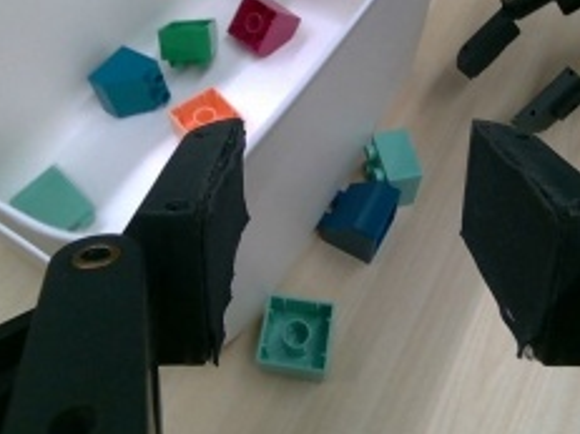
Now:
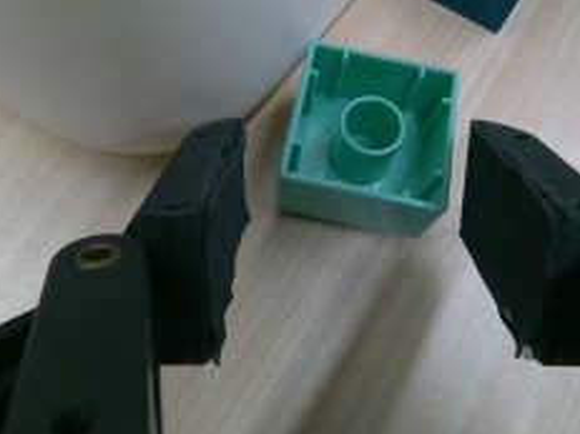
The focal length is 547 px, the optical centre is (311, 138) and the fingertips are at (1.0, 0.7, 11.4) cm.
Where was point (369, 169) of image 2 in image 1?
[294, 356]
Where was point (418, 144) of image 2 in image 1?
[321, 336]
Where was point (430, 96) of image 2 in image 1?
[323, 316]
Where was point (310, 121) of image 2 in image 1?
[269, 334]
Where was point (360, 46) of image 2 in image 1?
[292, 293]
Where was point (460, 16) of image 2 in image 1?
[350, 255]
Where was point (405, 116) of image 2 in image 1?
[311, 326]
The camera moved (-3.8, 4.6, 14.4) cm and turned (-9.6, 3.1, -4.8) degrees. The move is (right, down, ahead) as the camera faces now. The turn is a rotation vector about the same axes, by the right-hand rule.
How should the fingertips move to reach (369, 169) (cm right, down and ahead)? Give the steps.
Same point in image 1: (294, 356)
Lens distortion: small
Without the rotation = (294, 356) rotated by (9.6, -3.1, 4.8) degrees = (252, 253)
Shift in x = 252 - 369 = -117 px
Pixels from centre = 252 - 311 = -59 px
Depth = (focal length * move right - pixels from centre * move ahead) / shift = (547 * (-3.8) - (-59) * 14.4) / (-117) = (-2078.6 - (-849.6)) / (-117) = -1229 / (-117) = 10.5 cm
Right of the camera = (x - centre x) * depth / focal length = (369 - 311) * 10.5 / 547 = 1.1 cm
Down from the camera = (y - centre y) * depth / focal length = (169 - 138) * 10.5 / 547 = 0.6 cm
Offset = (right, down, depth) - fingertips = (1.1, 0.6, 10.5) - (1.0, 0.7, 11.4) = (0.1, -0.1, -0.9) cm
Between the fingers? yes
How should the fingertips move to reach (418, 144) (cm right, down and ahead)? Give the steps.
Same point in image 1: (321, 336)
Lens distortion: small
Without the rotation = (321, 336) rotated by (9.6, -3.1, 4.8) degrees = (279, 237)
Shift in x = 279 - 418 = -139 px
Pixels from centre = 279 - 311 = -32 px
Depth = (focal length * move right - pixels from centre * move ahead) / shift = (547 * (-3.8) - (-32) * 14.4) / (-139) = (-2078.6 - (-460.8)) / (-139) = -1617.8 / (-139) = 11.6 cm
Right of the camera = (x - centre x) * depth / focal length = (418 - 311) * 11.6 / 547 = 2.3 cm
Down from the camera = (y - centre y) * depth / focal length = (144 - 138) * 11.6 / 547 = 0.1 cm
Offset = (right, down, depth) - fingertips = (2.3, 0.1, 11.6) - (1.0, 0.7, 11.4) = (1.3, -0.6, 0.2) cm
Between the fingers? maybe
